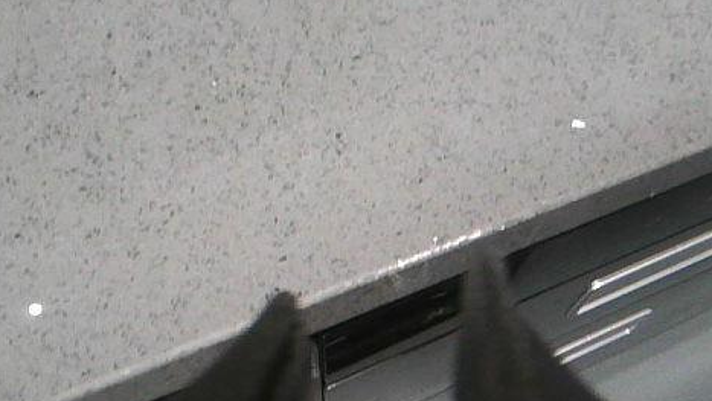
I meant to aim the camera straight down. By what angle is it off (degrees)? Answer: ~26°
